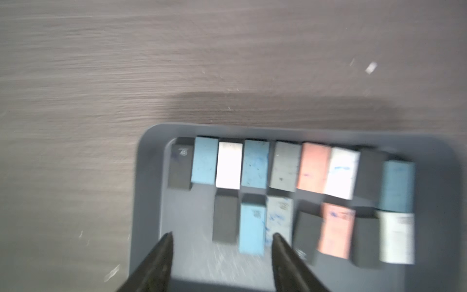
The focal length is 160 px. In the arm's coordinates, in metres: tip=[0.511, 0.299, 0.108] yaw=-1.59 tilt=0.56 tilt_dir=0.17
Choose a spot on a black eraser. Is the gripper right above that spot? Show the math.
Black eraser: pixel (224, 217)
Going straight down, the gripper lands at: (235, 205)
Error right in the image ≈ -0.012 m
Error up in the image ≈ -0.011 m
Image right, in the arm's axes = (cos(yaw), sin(yaw)) = (cos(-1.59), sin(-1.59)) = (-0.019, -1.000)
Image up, in the arm's axes = (-sin(yaw), cos(yaw)) = (1.000, -0.019)
Move = error right * image right + error up * image up = -0.012 * (-0.019, -1.000) + (-0.011) * (1.000, -0.019) = (-0.011, 0.012) m
Target = tip + move = (0.511, 0.299) + (-0.011, 0.012) = (0.500, 0.311) m
Distance to move = sqrt((-0.011)^2 + 0.012^2) = 0.016 m
Lined up (within 0.02 m)? 0.016 < 0.02, so yes
